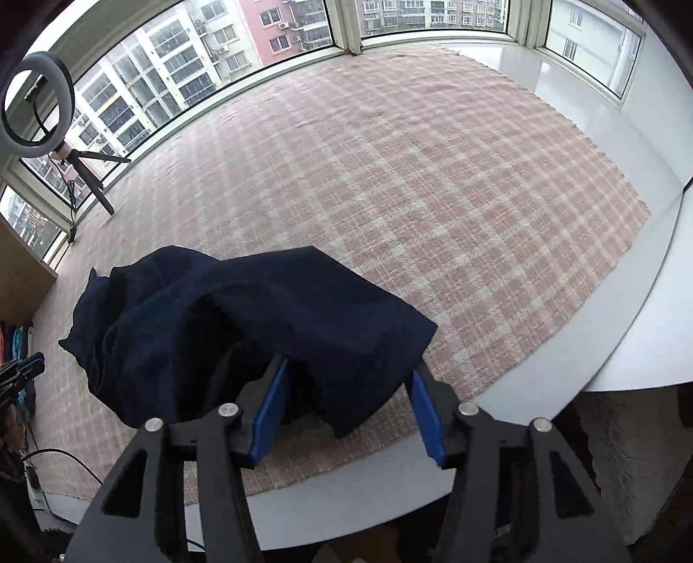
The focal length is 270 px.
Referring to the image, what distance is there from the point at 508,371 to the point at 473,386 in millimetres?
34

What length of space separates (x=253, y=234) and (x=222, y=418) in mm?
238

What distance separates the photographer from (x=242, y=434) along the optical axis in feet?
0.224

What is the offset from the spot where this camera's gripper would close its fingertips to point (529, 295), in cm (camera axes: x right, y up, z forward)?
(16.1, 3.2, 6.8)

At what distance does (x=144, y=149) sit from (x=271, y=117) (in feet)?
1.239

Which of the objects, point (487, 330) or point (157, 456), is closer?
point (157, 456)

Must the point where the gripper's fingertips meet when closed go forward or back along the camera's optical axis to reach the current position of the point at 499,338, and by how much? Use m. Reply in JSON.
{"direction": "forward", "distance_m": 0.060}

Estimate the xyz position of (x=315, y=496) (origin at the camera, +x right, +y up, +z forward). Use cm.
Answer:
(-2.5, -16.4, 16.4)

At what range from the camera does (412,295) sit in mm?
216

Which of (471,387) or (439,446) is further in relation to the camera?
(471,387)

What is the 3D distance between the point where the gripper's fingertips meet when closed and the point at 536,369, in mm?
170

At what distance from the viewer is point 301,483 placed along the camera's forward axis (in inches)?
6.65

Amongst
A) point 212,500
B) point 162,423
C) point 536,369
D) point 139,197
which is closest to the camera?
point 212,500

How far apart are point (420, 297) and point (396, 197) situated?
4.36 inches

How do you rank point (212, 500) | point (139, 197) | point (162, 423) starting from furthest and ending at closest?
point (139, 197) > point (162, 423) > point (212, 500)

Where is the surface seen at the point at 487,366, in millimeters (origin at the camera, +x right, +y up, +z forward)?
(111, -61, 184)

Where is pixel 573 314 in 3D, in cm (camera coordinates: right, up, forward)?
(21.2, -2.3, 18.3)

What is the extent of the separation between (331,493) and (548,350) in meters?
0.217

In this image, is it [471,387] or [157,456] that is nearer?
[157,456]

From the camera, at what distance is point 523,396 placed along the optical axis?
173mm

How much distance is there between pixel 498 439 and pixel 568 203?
30.9cm

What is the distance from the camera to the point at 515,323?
0.191 m

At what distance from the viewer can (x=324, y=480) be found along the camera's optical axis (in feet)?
0.550

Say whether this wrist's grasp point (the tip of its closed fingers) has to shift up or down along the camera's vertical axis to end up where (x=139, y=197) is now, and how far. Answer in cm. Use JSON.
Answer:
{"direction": "up", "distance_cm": 21.3}

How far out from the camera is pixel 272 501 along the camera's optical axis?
165 millimetres

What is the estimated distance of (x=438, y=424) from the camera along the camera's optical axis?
0.073 meters

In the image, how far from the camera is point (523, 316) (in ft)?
0.631
